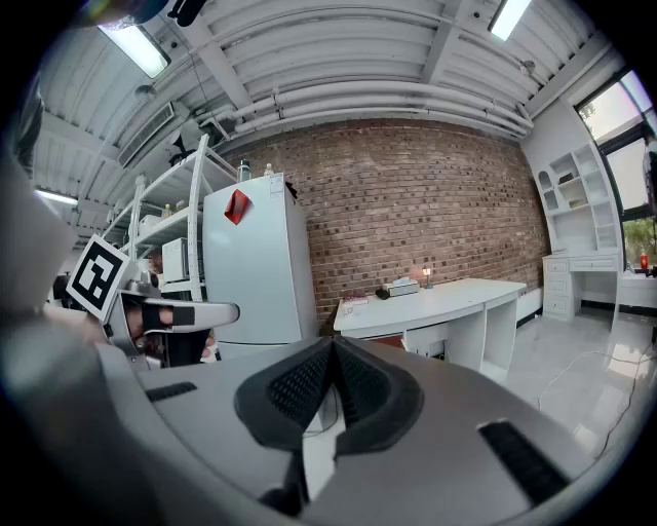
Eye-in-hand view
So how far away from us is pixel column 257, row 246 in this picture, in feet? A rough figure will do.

Close to 2 ft.

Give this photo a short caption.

Gripper's view of a brick-walled room

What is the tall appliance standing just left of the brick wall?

It is a pale refrigerator.

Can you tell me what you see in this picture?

I see a room through a fisheye lens, with my dark gripper fingers in front, a fridge and white shelving on the left, a white desk against a brick wall, and more white furniture by a window on the right.

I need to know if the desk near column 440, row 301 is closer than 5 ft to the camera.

Yes

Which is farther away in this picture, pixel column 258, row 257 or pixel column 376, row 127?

Pixel column 376, row 127 is more distant.

